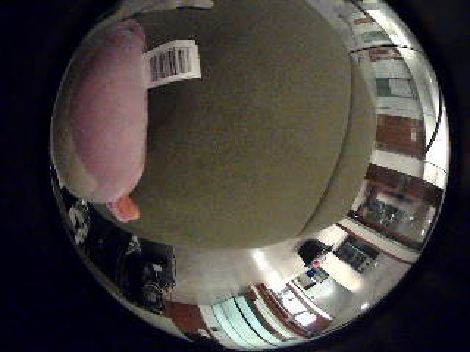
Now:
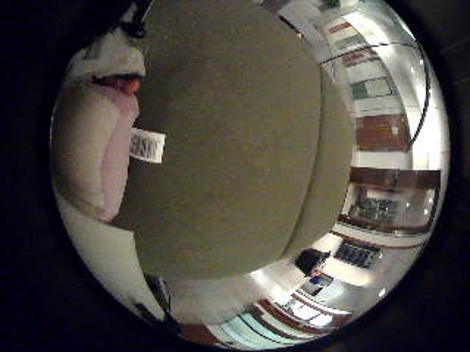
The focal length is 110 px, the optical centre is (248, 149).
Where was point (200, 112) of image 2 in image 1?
[261, 73]
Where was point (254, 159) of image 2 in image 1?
[300, 124]
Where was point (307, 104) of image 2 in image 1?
[340, 87]
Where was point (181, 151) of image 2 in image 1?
[243, 104]
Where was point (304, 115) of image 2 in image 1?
[338, 96]
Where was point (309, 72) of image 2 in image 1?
[340, 59]
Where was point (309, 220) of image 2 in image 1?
[329, 200]
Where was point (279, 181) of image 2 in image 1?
[316, 151]
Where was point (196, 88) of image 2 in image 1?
[257, 53]
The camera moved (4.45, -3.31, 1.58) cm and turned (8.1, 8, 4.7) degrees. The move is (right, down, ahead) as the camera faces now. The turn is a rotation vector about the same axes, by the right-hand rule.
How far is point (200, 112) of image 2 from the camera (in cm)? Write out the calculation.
In image 1: (261, 73)
Lens distortion: too large to triangulate
Depth ≈ 11.1 cm
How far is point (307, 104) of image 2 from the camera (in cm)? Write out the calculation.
In image 1: (340, 87)
Lens distortion: too large to triangulate
Depth ≈ 22.7 cm
